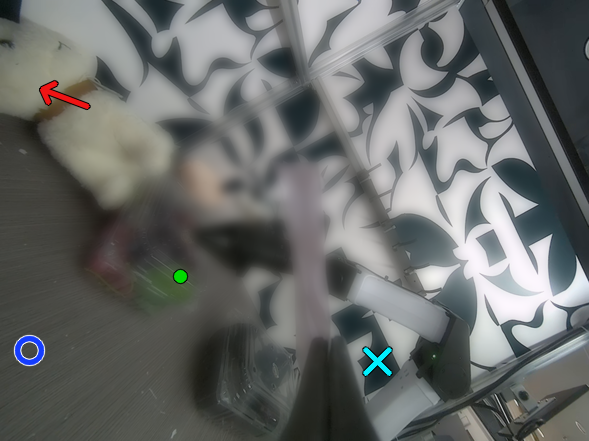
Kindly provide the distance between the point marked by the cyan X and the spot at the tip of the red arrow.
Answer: Roughly 91.1 centimetres in a straight line.
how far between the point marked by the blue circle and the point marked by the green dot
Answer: 14.4 centimetres
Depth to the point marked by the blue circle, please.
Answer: I'd say 27.1 centimetres.
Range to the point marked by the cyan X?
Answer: Somewhere near 76.5 centimetres.
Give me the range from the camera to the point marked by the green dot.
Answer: The camera is 37.7 centimetres from the point marked by the green dot.
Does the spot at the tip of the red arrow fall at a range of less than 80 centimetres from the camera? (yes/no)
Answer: Yes
